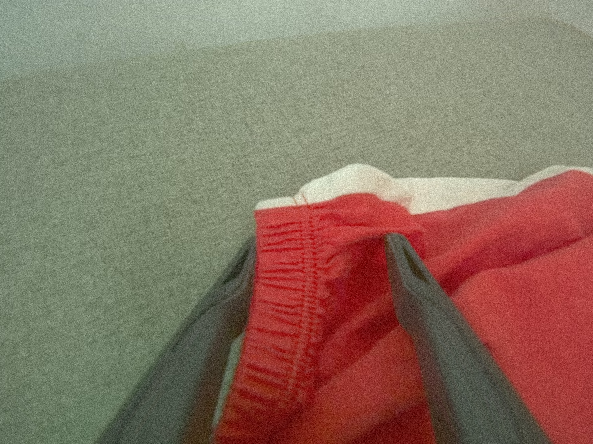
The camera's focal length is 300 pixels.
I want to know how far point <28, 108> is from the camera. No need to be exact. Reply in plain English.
Point <28, 108> sits about 15 centimeters away.
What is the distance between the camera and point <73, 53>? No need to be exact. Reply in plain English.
It's 30 centimeters away.
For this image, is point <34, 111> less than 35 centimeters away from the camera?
yes
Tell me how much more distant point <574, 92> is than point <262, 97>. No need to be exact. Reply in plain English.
10 centimeters, approximately.
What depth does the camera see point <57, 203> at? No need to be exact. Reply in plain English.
That's 12 centimeters.
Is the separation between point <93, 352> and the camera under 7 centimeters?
no
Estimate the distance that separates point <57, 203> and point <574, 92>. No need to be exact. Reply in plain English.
~43 centimeters
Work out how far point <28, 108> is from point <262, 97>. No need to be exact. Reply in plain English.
Roughly 11 centimeters in a straight line.
